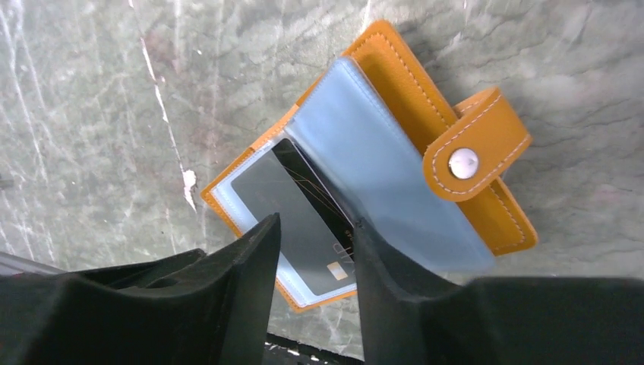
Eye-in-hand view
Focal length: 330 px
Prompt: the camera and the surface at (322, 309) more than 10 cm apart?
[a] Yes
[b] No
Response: a

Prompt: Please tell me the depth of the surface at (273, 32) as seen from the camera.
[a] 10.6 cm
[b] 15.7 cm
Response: b

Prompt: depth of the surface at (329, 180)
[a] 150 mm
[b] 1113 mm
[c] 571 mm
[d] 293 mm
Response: a

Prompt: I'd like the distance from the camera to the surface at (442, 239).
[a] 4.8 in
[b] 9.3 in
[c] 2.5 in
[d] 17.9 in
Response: a

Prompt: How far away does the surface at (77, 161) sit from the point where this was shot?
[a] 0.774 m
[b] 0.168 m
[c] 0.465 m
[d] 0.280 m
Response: d

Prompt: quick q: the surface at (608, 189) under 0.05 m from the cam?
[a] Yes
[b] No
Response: b

